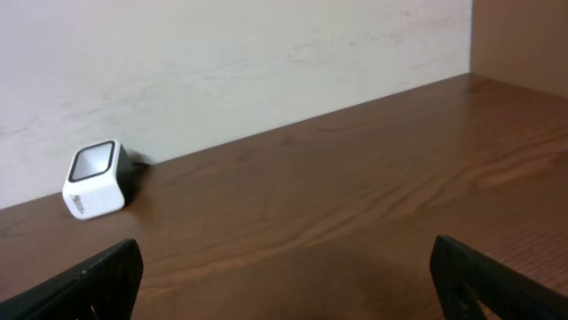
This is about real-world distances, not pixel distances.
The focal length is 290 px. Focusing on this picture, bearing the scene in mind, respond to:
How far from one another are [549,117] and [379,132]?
0.241m

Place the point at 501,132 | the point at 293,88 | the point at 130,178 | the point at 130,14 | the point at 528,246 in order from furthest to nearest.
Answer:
the point at 293,88 → the point at 130,178 → the point at 130,14 → the point at 501,132 → the point at 528,246

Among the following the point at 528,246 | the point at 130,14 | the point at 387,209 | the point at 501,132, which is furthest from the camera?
the point at 130,14

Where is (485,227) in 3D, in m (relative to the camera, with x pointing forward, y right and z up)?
(0.289, 0.206, -0.069)

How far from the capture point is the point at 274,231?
35.3cm

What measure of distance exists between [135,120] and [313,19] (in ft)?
1.281

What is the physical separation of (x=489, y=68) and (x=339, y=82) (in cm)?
30.5

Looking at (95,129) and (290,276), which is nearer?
(290,276)

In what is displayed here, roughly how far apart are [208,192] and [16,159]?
1.329 ft

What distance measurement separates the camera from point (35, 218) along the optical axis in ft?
1.710

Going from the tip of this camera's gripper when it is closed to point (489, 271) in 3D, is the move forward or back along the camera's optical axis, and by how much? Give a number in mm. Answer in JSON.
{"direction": "back", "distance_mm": 26}

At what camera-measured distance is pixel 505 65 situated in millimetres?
544

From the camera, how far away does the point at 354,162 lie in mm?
440

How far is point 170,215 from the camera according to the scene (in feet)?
1.412

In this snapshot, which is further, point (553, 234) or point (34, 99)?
point (34, 99)

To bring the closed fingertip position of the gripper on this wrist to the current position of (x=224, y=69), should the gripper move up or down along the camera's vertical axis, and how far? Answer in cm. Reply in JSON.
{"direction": "up", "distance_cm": 20.3}

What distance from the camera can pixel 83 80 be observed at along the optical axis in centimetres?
50.8

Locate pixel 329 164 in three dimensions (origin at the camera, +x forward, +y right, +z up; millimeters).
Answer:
(451, 75, -8)

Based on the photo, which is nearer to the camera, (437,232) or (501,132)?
(437,232)

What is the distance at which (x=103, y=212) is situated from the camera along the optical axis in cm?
46.6

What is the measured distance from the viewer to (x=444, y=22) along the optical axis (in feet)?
1.900

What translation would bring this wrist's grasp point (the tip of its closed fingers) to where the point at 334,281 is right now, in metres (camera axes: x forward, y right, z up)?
(0.182, 0.051, -0.083)

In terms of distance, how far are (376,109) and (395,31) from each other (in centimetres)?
15.8

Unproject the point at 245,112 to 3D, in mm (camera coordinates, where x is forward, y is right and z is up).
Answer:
(589, -74, 94)

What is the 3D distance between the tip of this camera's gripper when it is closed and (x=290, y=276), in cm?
21.6

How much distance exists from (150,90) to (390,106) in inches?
18.44

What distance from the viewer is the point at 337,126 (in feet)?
1.832
